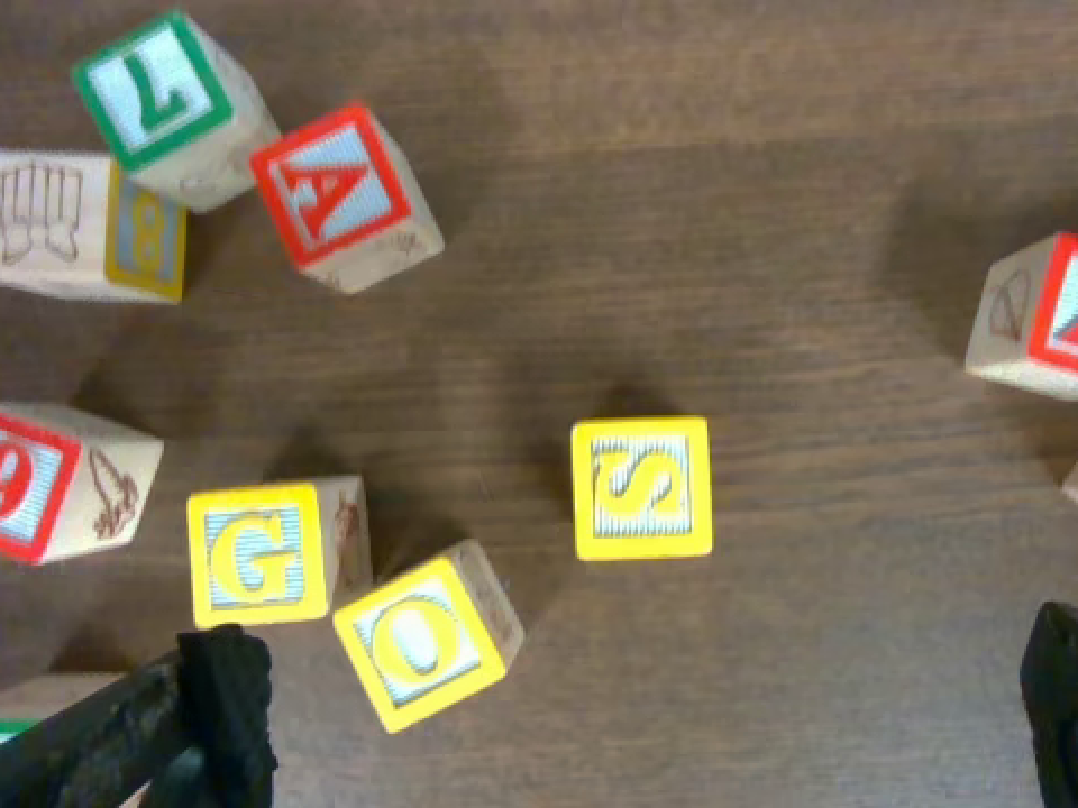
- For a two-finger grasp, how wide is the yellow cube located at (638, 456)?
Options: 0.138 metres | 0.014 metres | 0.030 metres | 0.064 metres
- 0.030 metres
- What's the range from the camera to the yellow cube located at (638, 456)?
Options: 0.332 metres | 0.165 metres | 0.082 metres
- 0.165 metres
